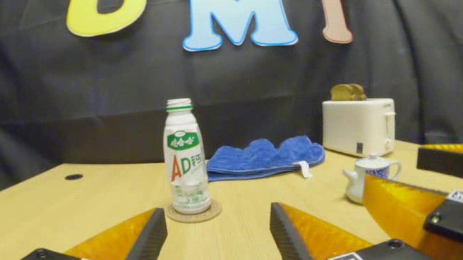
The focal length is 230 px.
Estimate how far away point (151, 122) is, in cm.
67.4
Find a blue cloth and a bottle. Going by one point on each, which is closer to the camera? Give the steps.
Blue cloth: at (255, 162), depth ≈ 49.3 cm
Bottle: at (183, 144), depth ≈ 32.2 cm
Depths: 32.2 < 49.3
Answer: bottle
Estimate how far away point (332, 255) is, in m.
0.071
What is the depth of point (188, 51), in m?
0.665
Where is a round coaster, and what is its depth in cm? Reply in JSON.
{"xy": [190, 218], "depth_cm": 31.6}
